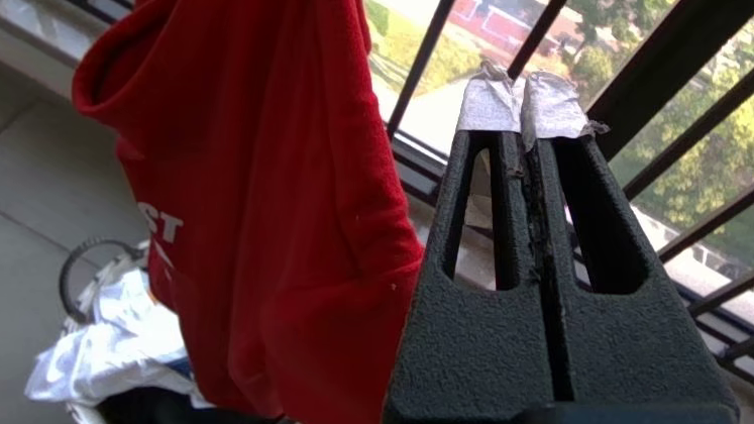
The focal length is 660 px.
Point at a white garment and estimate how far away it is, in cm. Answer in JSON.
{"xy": [107, 358], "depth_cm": 92.7}
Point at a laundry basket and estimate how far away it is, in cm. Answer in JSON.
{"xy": [84, 414], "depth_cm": 90.9}
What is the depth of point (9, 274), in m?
1.251
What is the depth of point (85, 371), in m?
0.912
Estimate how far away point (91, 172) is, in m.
1.386
